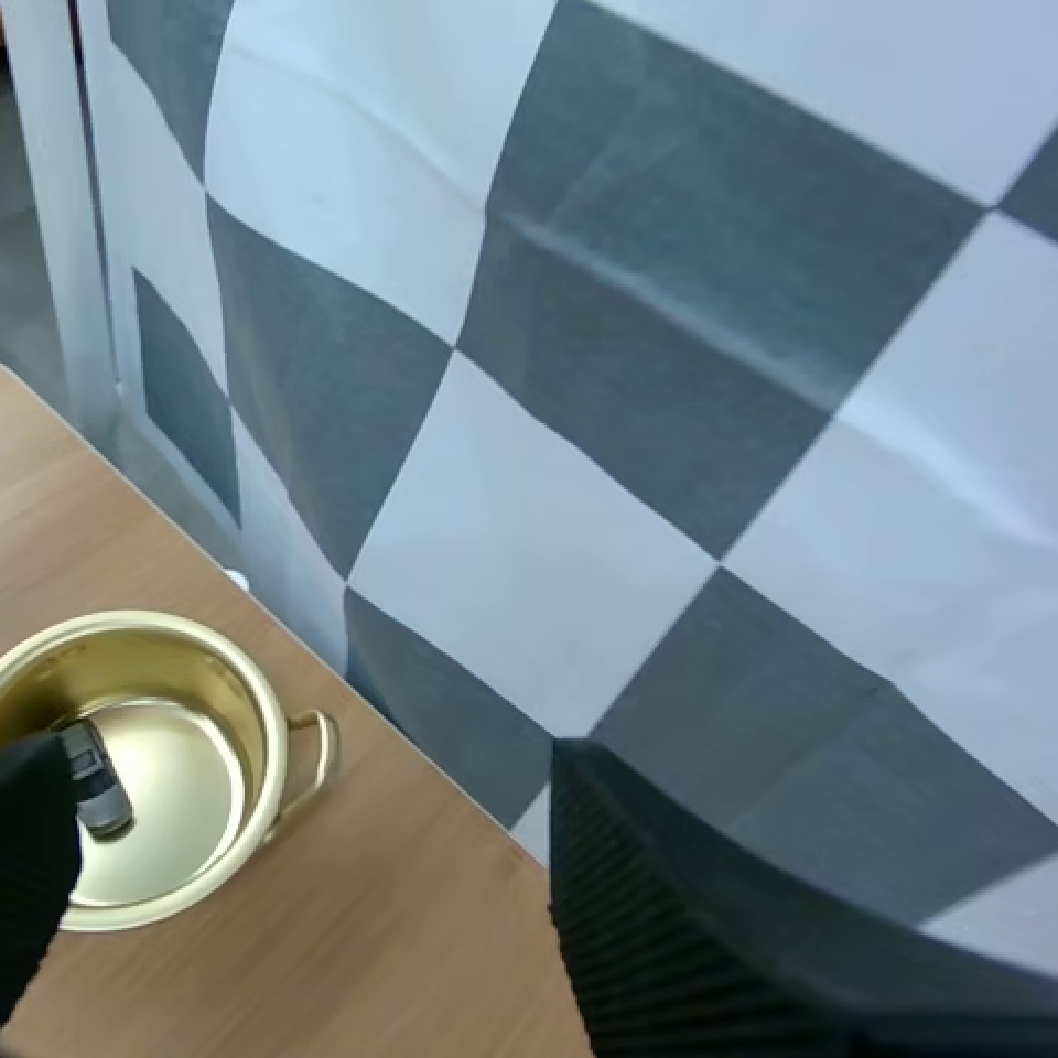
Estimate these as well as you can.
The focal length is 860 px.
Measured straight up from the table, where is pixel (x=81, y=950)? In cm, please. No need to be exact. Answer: 0 cm
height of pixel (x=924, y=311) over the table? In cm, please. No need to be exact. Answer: 35 cm
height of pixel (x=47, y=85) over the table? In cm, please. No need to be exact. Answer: 20 cm
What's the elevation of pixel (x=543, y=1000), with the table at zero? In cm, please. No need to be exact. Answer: 0 cm
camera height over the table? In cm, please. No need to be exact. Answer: 49 cm
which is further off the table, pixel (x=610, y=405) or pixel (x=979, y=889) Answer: Pixel (x=610, y=405)
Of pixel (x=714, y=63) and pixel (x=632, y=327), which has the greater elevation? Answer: Pixel (x=714, y=63)
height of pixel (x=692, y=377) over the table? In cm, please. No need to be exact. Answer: 29 cm
